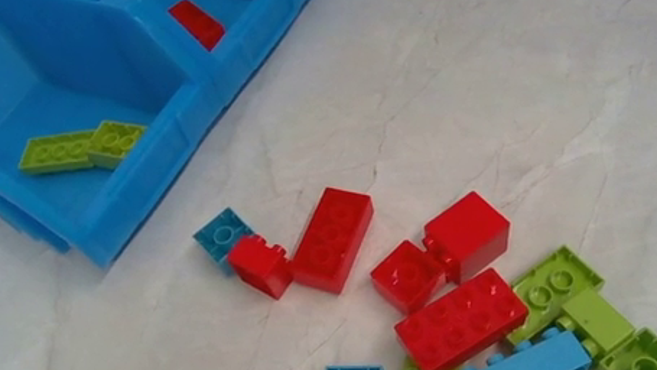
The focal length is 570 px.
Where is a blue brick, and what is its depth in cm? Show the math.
Location: (217, 237)
Opposite edges: (211, 255), (246, 225)
Size in pixels = sqrt((246 - 211)^2 + (255 - 225)^2) = 46 px
Physical size ≈ 3.1 cm
Distance from the camera = focal length * physical size / size in pixels = 570 * 3.1 / 46 = 38.4 cm
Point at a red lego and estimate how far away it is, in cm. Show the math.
Location: (480, 312)
Opposite edges: (411, 354), (511, 292)
Size in pixels = sqrt((511 - 411)^2 + (354 - 292)^2) = 118 px
Physical size ≈ 6.2 cm
Distance from the camera = focal length * physical size / size in pixels = 570 * 6.2 / 118 = 29.9 cm
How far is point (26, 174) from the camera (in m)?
0.465
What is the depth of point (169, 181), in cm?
40.6
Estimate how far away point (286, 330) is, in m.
0.352
